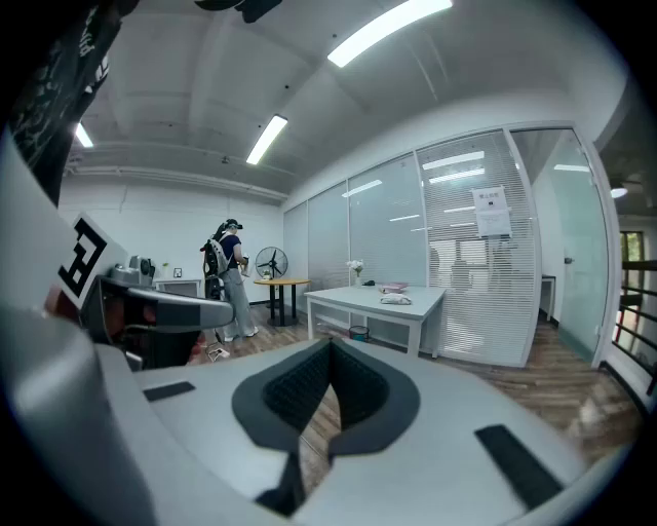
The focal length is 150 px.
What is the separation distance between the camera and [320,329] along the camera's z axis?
7.955 ft

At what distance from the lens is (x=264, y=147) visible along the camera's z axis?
6.822 ft

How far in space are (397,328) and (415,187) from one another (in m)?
1.72

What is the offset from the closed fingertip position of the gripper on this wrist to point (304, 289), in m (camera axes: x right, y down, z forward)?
(-0.575, 0.514, 3.149)

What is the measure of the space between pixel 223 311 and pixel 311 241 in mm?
2986

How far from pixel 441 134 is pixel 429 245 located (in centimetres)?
138.4

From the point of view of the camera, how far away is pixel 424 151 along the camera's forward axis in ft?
4.86

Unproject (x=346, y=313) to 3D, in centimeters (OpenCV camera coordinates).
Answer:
(23.5, 81.2, 238.5)

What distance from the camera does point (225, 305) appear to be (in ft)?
0.47

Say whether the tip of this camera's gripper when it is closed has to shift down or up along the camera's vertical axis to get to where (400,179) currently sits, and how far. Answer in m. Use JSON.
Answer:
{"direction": "up", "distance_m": 1.114}

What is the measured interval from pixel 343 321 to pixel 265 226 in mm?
3028

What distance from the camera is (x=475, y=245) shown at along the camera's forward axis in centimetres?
117.5

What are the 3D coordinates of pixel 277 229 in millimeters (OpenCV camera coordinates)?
(-1458, -894, 4017)

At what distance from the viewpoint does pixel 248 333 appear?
1935mm

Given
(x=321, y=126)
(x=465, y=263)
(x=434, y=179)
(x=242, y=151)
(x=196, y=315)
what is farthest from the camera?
(x=242, y=151)

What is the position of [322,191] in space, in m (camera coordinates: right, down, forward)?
(-0.170, -1.373, 2.836)

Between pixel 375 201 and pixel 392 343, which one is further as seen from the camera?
pixel 375 201

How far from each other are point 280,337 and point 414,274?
1941 millimetres

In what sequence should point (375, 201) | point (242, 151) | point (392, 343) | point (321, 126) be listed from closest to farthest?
point (392, 343), point (375, 201), point (321, 126), point (242, 151)

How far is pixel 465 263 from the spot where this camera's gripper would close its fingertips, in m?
1.75

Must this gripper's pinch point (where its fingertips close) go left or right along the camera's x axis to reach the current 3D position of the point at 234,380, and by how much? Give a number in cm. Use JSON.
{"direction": "left", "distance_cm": 3.2}

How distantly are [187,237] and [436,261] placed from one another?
4.37 metres

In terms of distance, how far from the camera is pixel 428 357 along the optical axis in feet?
4.60

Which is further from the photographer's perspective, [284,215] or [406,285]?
[284,215]

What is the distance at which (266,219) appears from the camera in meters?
3.85

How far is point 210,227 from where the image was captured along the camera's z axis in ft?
9.63
